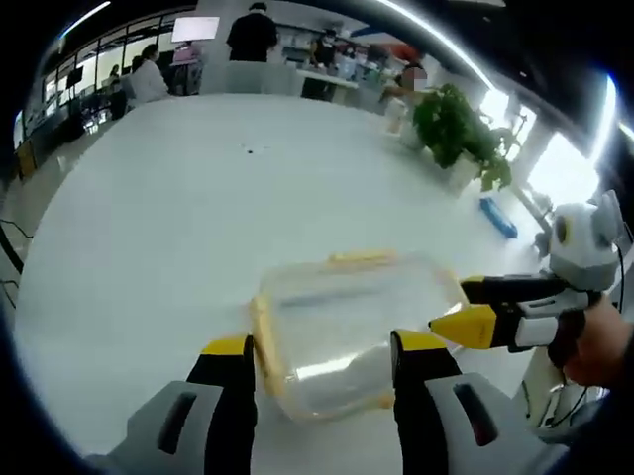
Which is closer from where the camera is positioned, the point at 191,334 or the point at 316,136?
the point at 191,334

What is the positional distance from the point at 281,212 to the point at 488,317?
26.0cm

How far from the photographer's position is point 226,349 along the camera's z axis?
8.1 cm

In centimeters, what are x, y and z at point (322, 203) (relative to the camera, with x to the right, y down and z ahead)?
(-0.1, -5.2, 31.5)

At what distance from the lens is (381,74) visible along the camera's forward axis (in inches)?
128.59

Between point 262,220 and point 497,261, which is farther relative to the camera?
point 497,261

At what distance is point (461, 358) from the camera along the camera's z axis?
0.193 metres

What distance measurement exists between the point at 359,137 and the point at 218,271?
0.573 meters

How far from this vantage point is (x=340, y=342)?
0.524 ft

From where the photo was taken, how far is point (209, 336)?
15.3 cm

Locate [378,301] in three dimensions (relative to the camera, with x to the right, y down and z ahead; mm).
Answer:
(55, 63, 196)

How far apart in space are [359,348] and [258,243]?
0.517 ft

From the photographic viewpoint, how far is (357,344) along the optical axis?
163mm

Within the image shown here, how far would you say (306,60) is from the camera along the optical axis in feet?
10.156

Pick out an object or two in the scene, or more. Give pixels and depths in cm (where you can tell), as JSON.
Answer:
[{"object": "white table", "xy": [188, 208], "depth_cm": 24.0}, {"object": "clear plastic food container", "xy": [342, 332]}, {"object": "potted plant", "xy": [461, 124], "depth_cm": 42.0}]

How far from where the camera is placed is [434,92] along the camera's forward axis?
469 mm

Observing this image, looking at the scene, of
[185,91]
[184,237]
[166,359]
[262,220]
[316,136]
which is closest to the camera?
[166,359]

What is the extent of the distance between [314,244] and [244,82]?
0.882 m
